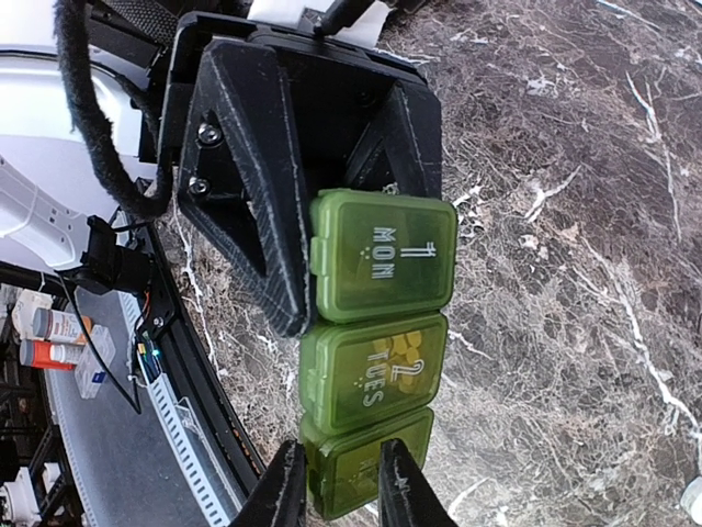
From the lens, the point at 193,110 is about 10.2 centimetres away.
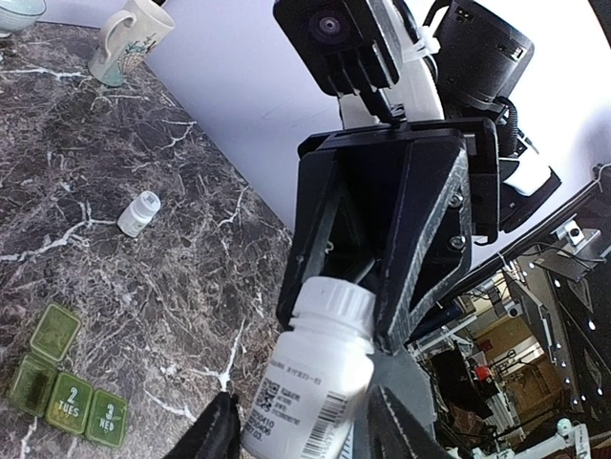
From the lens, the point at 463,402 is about 276.9 centimetres away.
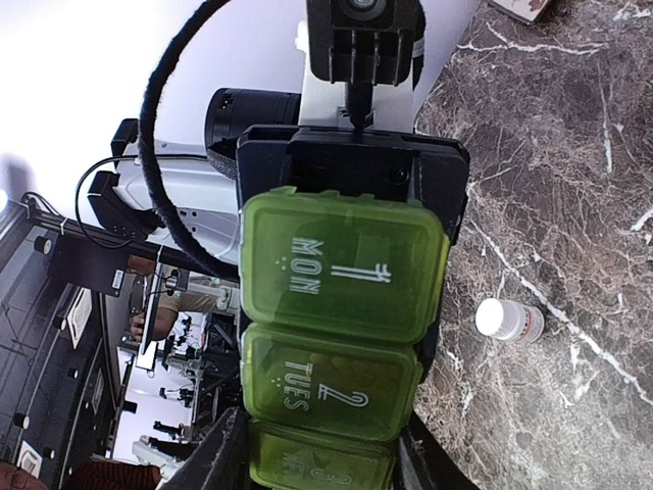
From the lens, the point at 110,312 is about 470.6 centimetres away.
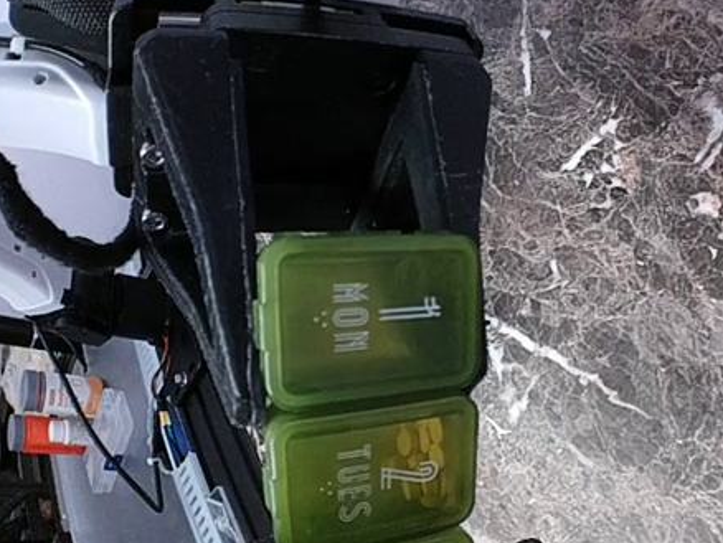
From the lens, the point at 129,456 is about 58.6 centimetres away.
